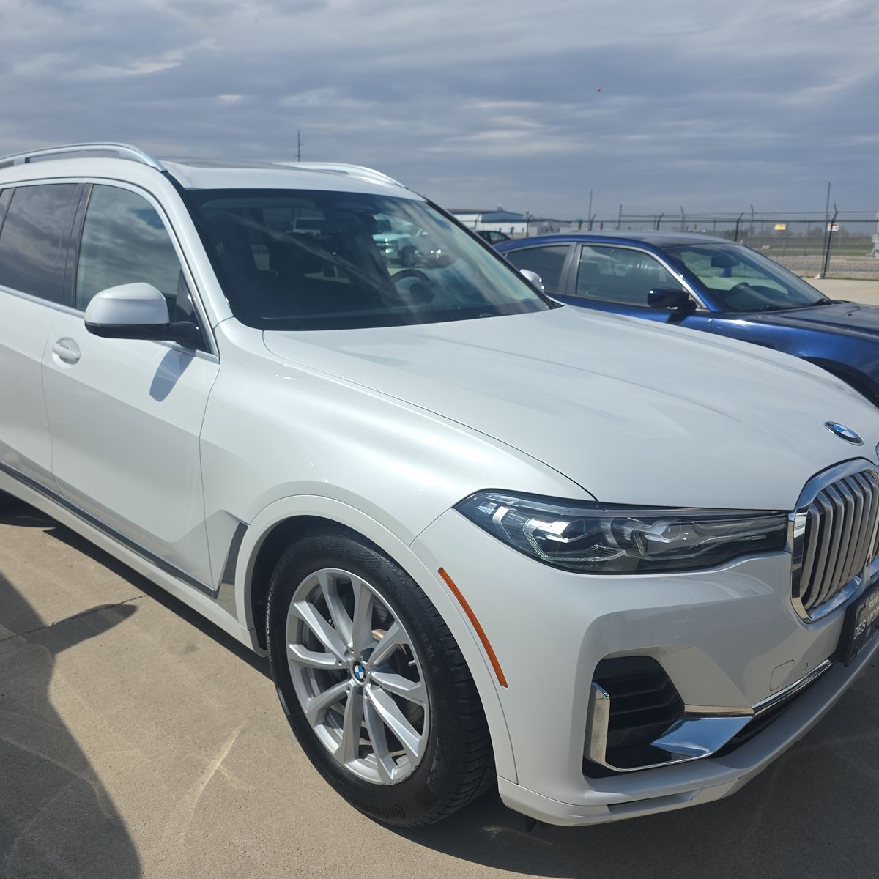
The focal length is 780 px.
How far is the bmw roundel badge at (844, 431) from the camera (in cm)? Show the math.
Endpoints: (825, 423), (862, 443)
Physical span ≈ 10.7 cm
Span in the image = √((862 − 825)² + (443 − 423)²) = 42 px
Distance from the camera = focal length × physical span ÷ span in the image = 780 × 10.7 ÷ 42 = 198.7 cm
